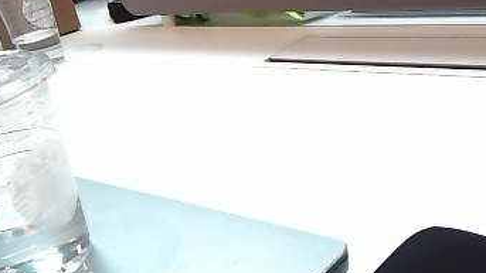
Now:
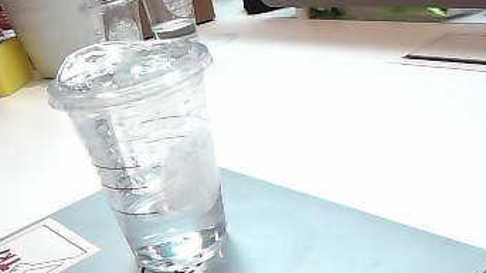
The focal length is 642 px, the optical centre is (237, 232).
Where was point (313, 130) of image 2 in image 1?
[180, 136]
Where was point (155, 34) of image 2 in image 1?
[16, 46]
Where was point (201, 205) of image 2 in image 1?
[59, 218]
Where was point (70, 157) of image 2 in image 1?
out of view
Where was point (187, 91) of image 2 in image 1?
[30, 102]
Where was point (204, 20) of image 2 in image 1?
[69, 30]
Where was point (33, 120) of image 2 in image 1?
out of view
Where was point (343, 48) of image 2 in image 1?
[208, 54]
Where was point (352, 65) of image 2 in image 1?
[216, 70]
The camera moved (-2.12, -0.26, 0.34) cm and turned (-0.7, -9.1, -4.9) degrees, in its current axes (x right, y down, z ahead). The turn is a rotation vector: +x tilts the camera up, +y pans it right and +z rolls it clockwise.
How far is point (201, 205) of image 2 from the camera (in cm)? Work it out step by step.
In image 1: (59, 218)
Lens distortion: small
With the camera's turn undone = (59, 218) rotated by (0.7, 9.1, 4.9) degrees = (167, 200)
Shift in x = 167 - 201 = -34 px
Pixels from centre = 167 - 237 = -70 px
Depth = (focal length * move right - pixels from centre * move ahead) / shift = (642 * (-2.12) - (-70) * 0.34) / (-34) = (-1361.04 - (-23.8)) / (-34) = -1337.24 / (-34) = 39.3 cm
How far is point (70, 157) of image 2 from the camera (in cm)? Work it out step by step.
In image 1: out of view, so can't triangulate
Depth by eye ~ 69.2 cm
